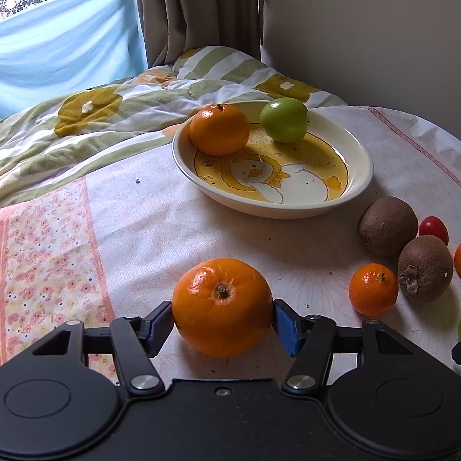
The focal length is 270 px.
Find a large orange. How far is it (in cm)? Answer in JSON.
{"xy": [222, 301], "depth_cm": 12.8}
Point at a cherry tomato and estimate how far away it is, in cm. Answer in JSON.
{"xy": [431, 226], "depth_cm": 18.9}
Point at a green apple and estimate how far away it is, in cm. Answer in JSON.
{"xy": [283, 119], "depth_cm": 25.2}
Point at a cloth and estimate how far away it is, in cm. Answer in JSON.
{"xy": [59, 47], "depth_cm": 84.1}
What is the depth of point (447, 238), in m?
0.186
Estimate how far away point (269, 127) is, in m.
0.263
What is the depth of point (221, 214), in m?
0.229
